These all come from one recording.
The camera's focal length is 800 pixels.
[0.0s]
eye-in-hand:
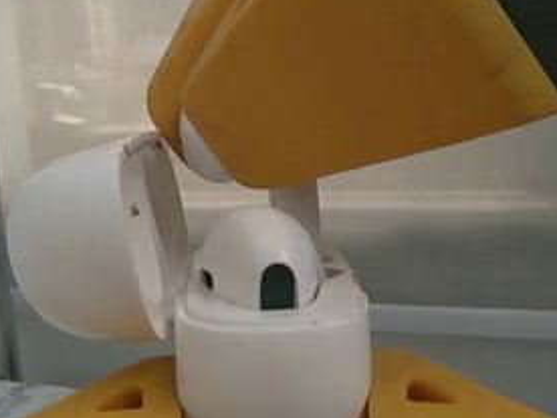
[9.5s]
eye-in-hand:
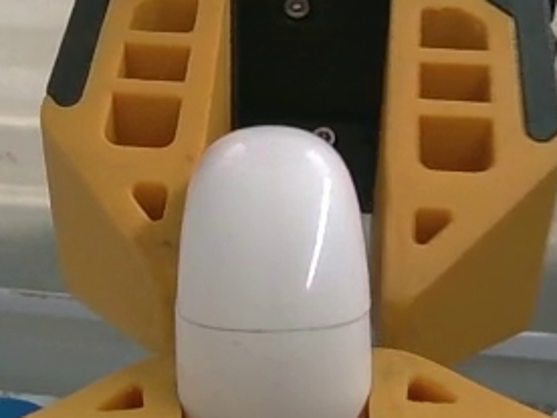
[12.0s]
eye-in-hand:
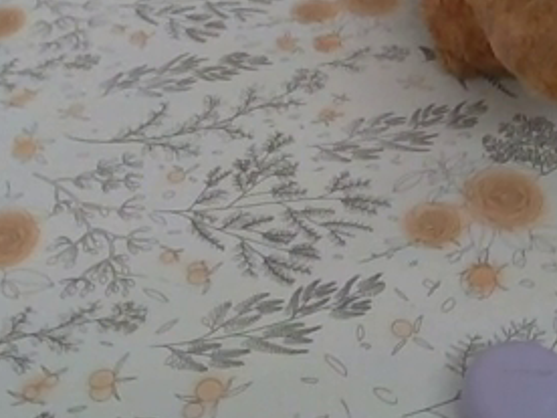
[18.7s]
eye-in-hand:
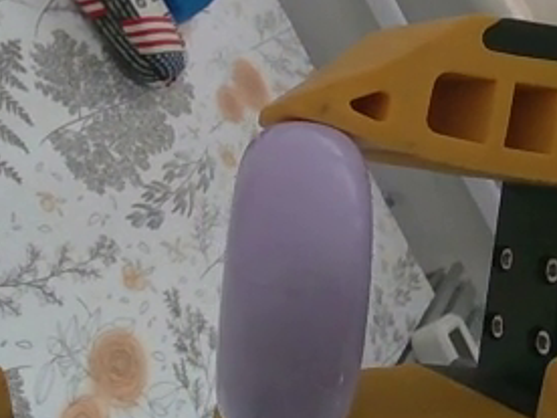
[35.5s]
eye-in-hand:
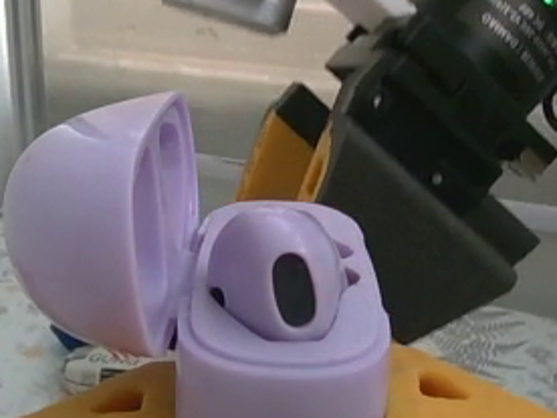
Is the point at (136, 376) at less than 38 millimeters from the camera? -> No.
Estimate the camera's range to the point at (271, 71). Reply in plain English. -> Its depth is about 908 millimeters.
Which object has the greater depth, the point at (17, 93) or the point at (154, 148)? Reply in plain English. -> The point at (17, 93) is deeper.
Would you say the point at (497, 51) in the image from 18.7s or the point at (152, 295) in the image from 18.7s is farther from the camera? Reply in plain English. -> It's the point at (152, 295) in the image from 18.7s.
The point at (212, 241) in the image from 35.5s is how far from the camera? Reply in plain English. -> The depth is 81 millimeters.
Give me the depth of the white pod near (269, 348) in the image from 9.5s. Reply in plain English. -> That's 76 millimeters.
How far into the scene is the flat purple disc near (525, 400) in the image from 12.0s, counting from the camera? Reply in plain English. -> It's 325 millimeters away.
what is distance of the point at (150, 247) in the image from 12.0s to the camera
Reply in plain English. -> Looks like 406 millimeters.
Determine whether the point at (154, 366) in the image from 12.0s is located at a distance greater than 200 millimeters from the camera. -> Yes.
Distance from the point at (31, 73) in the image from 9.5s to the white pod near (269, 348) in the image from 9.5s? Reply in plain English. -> The distance is about 825 millimeters.
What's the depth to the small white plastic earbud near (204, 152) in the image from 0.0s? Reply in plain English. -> Roughly 102 millimeters.
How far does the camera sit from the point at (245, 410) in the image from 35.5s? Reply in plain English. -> Estimated at 70 millimeters.
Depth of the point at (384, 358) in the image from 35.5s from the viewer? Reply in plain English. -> Somewhere near 73 millimeters.
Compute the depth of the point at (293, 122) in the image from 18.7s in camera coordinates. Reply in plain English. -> The point at (293, 122) in the image from 18.7s sits about 118 millimeters away.
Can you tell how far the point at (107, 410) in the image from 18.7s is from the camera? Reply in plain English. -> It's roughly 414 millimeters from the lens.
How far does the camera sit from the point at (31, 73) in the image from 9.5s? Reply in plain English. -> Its depth is about 840 millimeters.
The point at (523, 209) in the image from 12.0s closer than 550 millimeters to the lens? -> Yes.
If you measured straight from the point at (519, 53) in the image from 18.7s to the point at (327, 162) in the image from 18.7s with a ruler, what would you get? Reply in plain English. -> Straight line: 40 millimeters.
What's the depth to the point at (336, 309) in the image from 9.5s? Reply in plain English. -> Estimated at 78 millimeters.
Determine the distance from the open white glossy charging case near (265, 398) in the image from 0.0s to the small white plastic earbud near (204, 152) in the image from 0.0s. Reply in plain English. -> Looks like 37 millimeters.
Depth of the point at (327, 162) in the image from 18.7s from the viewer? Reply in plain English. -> That's 111 millimeters.
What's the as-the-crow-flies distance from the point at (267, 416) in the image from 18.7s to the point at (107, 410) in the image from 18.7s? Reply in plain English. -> Just about 321 millimeters.
